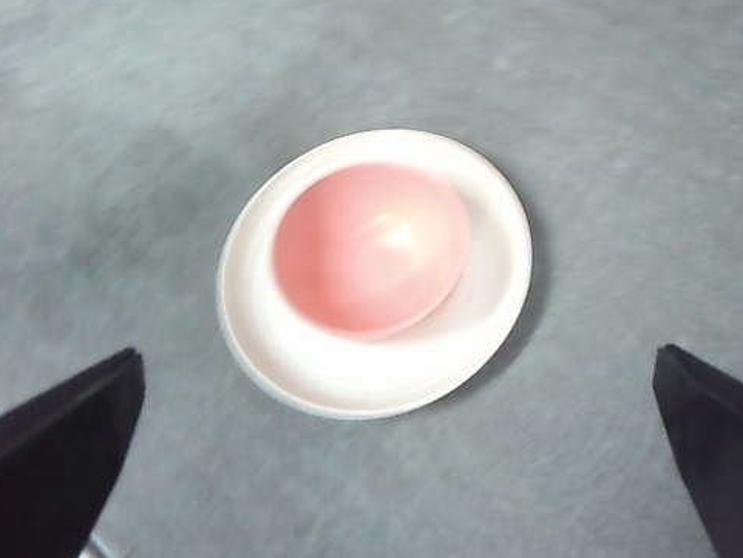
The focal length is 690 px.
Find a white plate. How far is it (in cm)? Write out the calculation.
Position in the image: (329, 374)
Endpoints: (261, 386), (486, 161)
Size in the image = √((486 - 261)² + (386 - 161)²) = 318 px
Real size ≈ 20.4 cm
Distance from the camera = focal length × real size / size in the image = 690 × 20.4 / 318 = 44.3 cm
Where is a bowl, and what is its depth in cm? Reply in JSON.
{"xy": [371, 246], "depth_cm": 45.5}
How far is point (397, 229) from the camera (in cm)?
45.0
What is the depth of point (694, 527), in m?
0.35
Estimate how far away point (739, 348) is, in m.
0.39
